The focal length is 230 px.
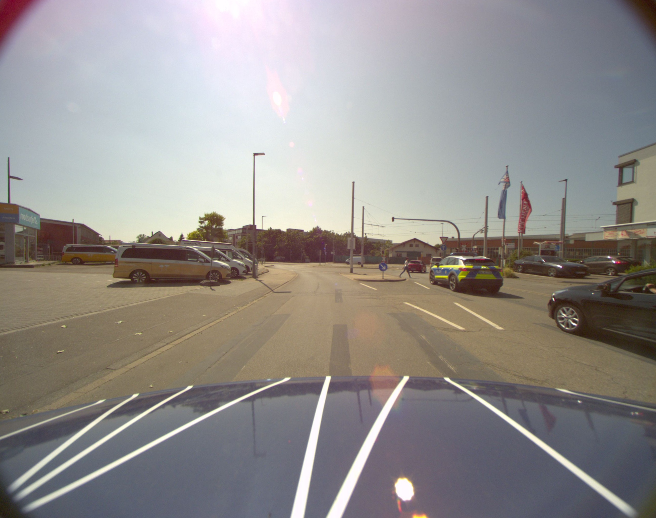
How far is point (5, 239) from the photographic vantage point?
1655cm

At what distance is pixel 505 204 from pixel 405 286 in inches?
424

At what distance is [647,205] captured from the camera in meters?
19.5

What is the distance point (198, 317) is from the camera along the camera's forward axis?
6513 millimetres

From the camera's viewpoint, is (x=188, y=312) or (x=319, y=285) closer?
(x=188, y=312)

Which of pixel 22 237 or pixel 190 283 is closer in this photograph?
pixel 190 283

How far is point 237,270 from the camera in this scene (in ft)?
50.4

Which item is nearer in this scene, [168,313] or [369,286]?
[168,313]

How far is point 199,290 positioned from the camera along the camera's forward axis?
10.8 m

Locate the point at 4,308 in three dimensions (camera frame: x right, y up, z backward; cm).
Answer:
(-905, -131, -641)

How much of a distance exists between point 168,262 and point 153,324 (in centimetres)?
699

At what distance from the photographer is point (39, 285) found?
33.4 feet

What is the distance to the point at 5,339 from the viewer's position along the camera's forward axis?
4339 millimetres

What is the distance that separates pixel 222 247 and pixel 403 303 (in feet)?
56.0

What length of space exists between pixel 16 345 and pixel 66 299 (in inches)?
196

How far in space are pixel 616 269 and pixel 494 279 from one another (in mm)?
15476

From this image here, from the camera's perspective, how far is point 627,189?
2095 cm

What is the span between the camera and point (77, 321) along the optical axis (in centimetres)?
556

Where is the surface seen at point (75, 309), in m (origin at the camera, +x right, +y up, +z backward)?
(-7.27, -1.36, -6.61)

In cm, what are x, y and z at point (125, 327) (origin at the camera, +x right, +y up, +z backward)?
(-468, -152, -527)

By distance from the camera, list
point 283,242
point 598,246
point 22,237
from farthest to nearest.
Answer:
point 283,242 > point 598,246 > point 22,237

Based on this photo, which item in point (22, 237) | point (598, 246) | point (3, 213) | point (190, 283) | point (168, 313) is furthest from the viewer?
point (598, 246)

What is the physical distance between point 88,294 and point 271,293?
6.82 m
